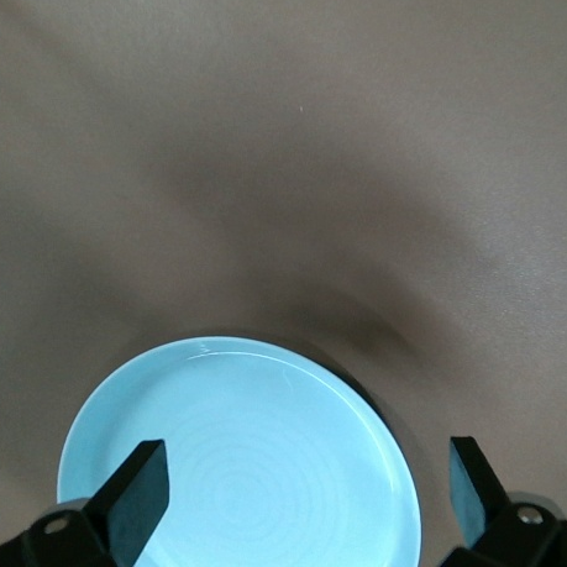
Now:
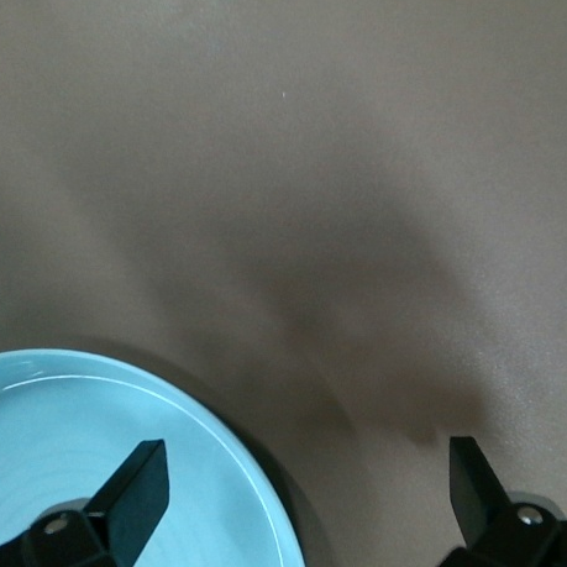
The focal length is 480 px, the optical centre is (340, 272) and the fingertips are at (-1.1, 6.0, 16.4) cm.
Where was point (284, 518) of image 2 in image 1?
[381, 425]
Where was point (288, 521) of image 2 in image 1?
[384, 426]
